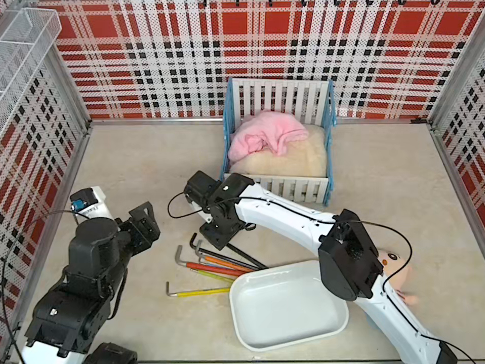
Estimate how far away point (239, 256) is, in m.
0.93
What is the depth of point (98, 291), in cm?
51.6
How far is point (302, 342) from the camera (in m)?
0.75
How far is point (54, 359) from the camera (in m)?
0.46
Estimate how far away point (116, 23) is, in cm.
100.5
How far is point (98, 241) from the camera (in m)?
0.51
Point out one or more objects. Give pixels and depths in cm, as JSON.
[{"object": "red hex key", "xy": [179, 249], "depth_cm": 94.2}, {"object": "yellow hex key", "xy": [212, 290], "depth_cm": 87.4}, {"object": "pink cloth", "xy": [271, 132], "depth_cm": 98.3}, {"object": "green hex key", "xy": [201, 273], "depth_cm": 90.9}]
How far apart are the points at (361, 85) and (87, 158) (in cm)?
89.7
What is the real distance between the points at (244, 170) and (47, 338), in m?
0.59
